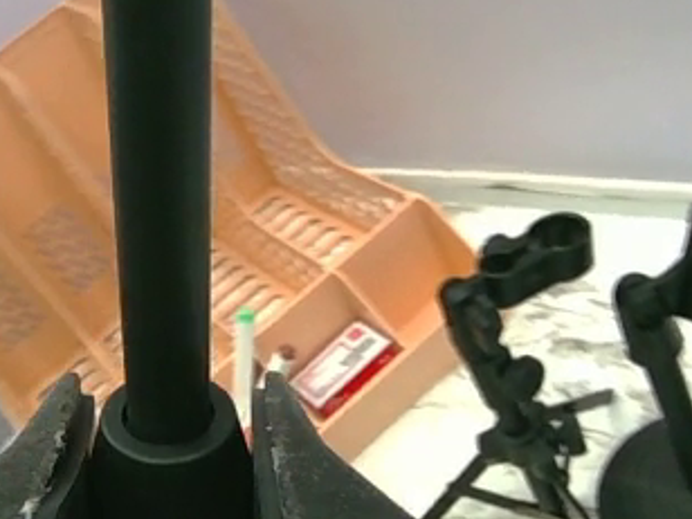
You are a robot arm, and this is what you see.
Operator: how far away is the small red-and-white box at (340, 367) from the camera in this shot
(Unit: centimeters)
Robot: The small red-and-white box at (340, 367) sits about 61.5 cm away.
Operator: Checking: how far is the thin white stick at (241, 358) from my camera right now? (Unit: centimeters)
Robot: 58.2 cm or so.
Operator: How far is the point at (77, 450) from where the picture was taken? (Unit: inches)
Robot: About 4.1 in.
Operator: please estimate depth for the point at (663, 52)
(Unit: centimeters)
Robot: The point at (663, 52) sits about 60.9 cm away.
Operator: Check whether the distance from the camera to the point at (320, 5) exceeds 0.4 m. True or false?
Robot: true
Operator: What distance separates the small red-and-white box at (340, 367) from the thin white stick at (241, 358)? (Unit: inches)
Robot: ~2.9 in
